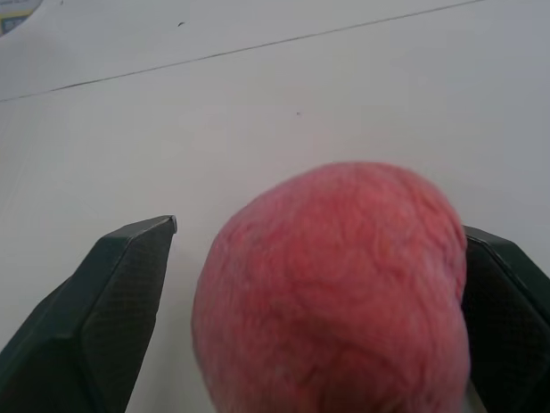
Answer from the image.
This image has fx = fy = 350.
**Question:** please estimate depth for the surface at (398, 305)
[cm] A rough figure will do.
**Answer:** Roughly 6 cm.

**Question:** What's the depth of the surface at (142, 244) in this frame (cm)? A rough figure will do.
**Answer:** Roughly 8 cm.

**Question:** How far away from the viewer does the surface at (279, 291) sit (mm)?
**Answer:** Roughly 58 mm.

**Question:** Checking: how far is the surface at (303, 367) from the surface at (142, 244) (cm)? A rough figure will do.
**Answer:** Roughly 4 cm.

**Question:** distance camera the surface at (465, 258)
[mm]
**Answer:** Roughly 74 mm.

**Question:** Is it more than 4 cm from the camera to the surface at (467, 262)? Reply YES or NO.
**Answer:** YES.

